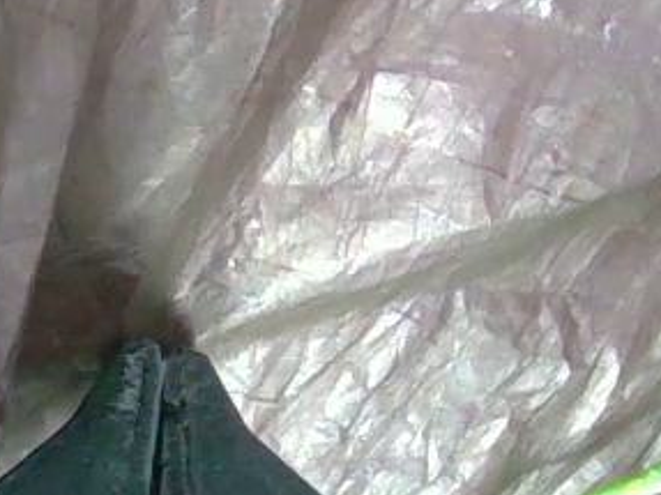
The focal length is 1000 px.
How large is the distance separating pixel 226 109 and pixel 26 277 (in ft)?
0.11

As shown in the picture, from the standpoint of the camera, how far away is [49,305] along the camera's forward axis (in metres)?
0.13

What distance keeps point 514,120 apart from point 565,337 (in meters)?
0.05

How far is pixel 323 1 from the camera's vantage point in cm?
12.8

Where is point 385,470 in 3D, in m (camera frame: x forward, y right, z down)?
(0.172, 0.009, 0.038)

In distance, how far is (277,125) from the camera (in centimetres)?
13.3

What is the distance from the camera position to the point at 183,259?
13.6 centimetres

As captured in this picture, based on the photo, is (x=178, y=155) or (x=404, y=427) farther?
(x=404, y=427)

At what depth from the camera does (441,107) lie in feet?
0.47

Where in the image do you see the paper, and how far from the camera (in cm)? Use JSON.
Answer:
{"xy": [392, 54], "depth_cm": 13.6}

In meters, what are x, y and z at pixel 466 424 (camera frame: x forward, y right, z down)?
(0.177, 0.022, 0.030)

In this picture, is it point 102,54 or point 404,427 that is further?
point 404,427

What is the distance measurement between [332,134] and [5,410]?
6.0cm

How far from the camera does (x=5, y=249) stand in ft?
0.40

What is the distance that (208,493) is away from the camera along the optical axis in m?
0.09

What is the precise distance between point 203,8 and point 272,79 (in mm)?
14

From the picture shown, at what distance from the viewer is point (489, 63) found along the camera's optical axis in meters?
0.14

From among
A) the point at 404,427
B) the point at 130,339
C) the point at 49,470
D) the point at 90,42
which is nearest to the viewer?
the point at 49,470
